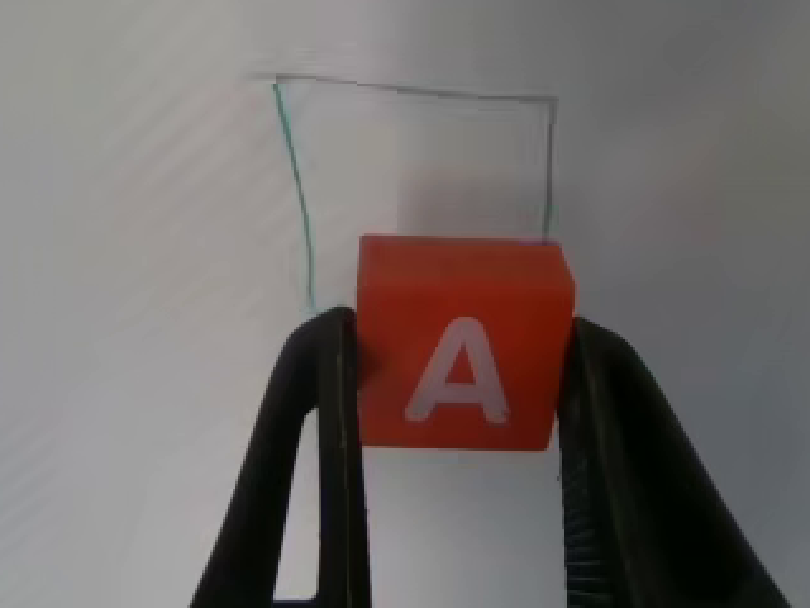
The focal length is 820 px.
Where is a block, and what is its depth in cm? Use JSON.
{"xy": [459, 302], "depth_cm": 11.8}
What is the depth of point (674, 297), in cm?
15.8
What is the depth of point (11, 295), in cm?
16.6
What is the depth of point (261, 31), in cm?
13.8
